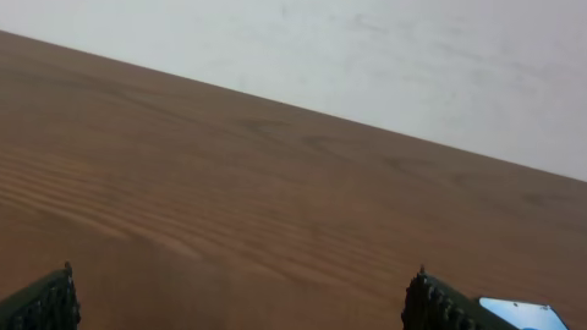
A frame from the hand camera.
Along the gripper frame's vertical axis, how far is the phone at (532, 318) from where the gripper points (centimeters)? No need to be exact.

Down: 20 cm

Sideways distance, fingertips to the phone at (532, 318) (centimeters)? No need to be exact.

Right: 24 cm

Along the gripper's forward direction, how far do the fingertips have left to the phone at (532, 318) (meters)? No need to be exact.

0.17 m

